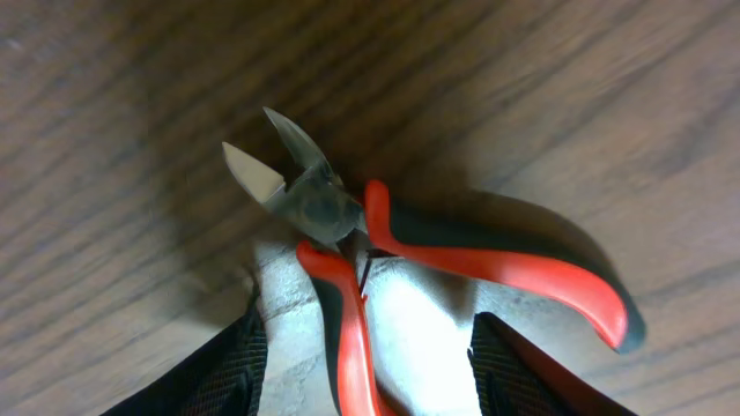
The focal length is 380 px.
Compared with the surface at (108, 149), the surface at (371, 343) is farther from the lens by 2.6 cm.
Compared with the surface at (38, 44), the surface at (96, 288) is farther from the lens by 2.1 cm.
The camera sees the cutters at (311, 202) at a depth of 7.8 cm.
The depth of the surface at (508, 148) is 8.3 cm.
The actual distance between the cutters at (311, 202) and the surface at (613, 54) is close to 7.0 cm.
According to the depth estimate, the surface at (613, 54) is 7.7 cm from the camera.
